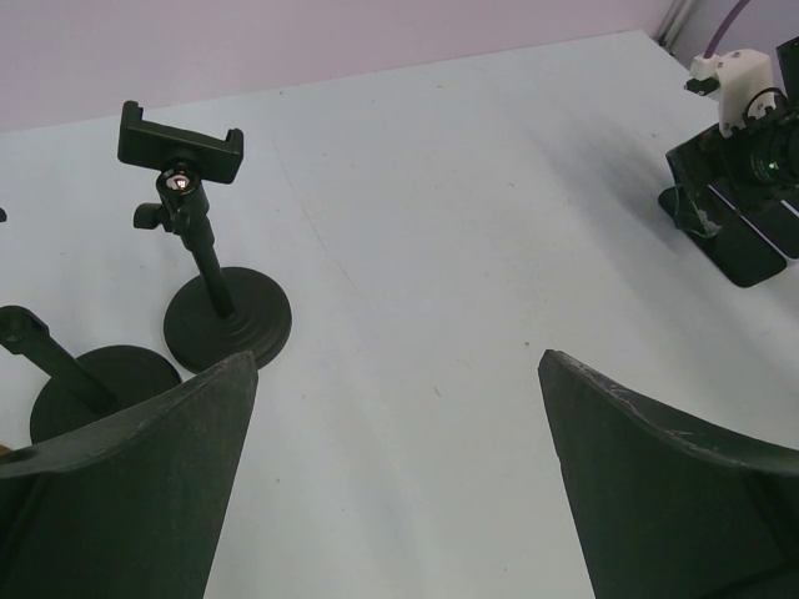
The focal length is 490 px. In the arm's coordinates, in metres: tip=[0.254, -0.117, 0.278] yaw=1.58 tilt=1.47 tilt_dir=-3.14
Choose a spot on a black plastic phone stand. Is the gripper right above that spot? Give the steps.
Black plastic phone stand: pixel (231, 311)
Going straight down, the gripper lands at: (368, 519)
Offset right in the picture: about -0.128 m
Offset up in the picture: about 0.165 m
Picture right, in the arm's axes = (cos(yaw), sin(yaw)) = (cos(1.58), sin(1.58)) = (-0.009, 1.000)
Picture up, in the arm's axes = (-sin(yaw), cos(yaw)) = (-1.000, -0.009)
Move = offset right * picture right + offset up * picture up = -0.128 * (-0.009, 1.000) + 0.165 * (-1.000, -0.009) = (-0.164, -0.129) m
Goal = tip + move = (0.254, -0.117) + (-0.164, -0.129) = (0.090, -0.246) m
Distance to move = sqrt((-0.164)^2 + (-0.129)^2) = 0.209 m
Lined up (within 0.02 m)? 0.209 >= 0.02, so no
